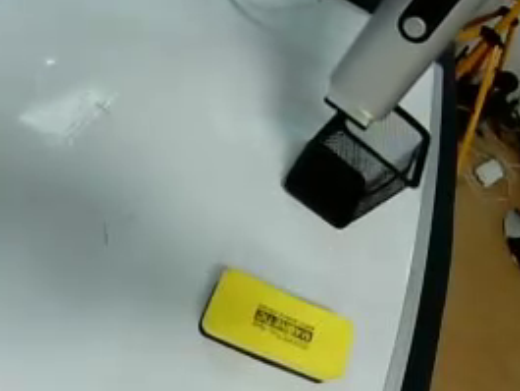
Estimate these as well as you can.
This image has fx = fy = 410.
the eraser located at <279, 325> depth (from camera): 29.1 cm
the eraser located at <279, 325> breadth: 5.2 cm
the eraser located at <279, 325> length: 11.1 cm
